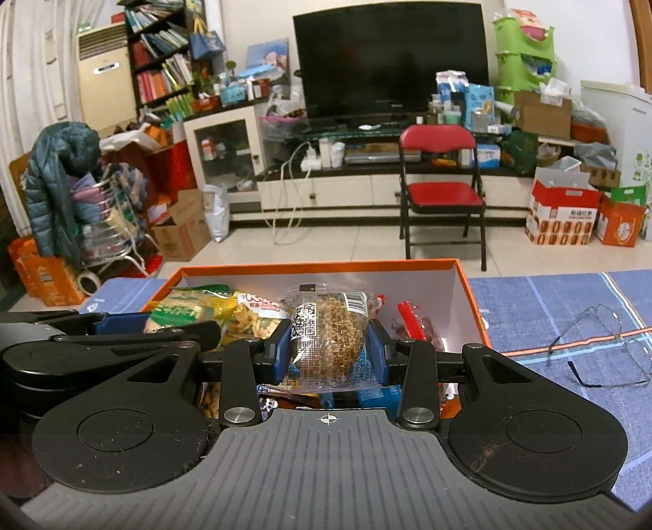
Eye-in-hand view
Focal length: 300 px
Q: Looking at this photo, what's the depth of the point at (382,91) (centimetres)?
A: I'd estimate 141.2cm.
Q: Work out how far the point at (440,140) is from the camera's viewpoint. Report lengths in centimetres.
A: About 106.2cm.
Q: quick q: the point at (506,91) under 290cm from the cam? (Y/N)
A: Y
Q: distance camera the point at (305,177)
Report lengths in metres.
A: 1.403m from the camera.
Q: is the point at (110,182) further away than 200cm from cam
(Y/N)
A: N
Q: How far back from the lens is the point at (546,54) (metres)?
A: Close to 1.070m.
